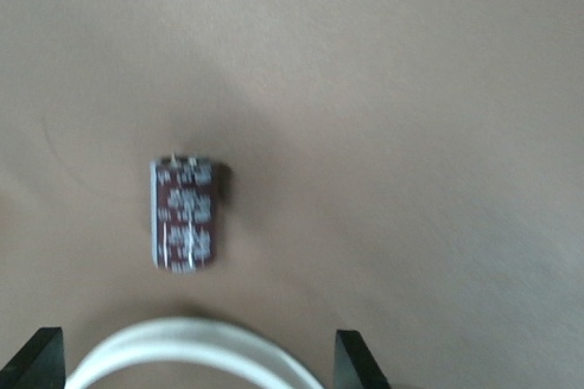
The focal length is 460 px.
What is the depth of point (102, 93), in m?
0.217
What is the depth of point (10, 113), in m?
0.227
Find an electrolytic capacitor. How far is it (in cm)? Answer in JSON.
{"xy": [186, 215], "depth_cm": 19.3}
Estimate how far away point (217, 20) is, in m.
0.202
